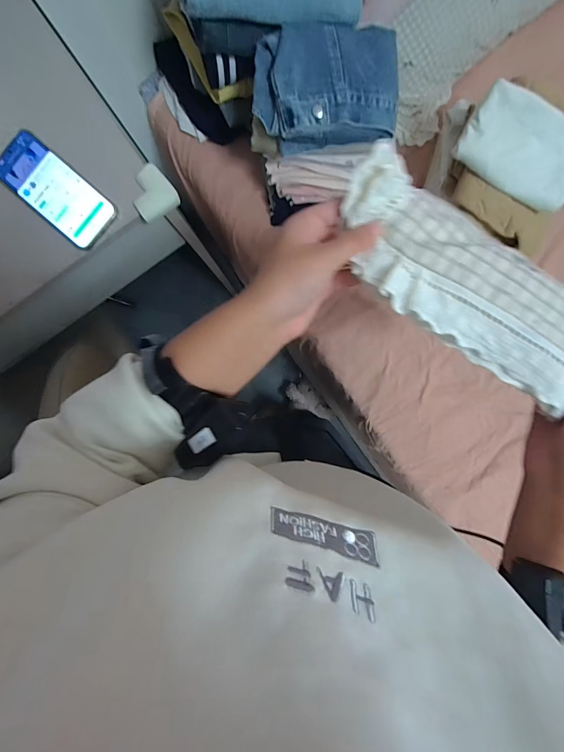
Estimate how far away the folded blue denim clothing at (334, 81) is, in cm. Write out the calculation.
Opposite edges: (253, 88), (398, 88)
Physical size ≈ 23.7 cm
Size in pixels = 398 - 253 = 145 px
Focal length ≈ 350 px
Distance = focal length · physical size / size in pixels = 350 · 23.7 / 145 = 57.2 cm
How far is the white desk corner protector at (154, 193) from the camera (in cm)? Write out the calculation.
Opposite edges: (143, 165), (174, 209)
Physical size ≈ 7.5 cm
Size in pixels = √((174 - 143)² + (209 - 165)²) = 54 px
Distance = focal length · physical size / size in pixels = 350 · 7.5 / 54 = 48.6 cm
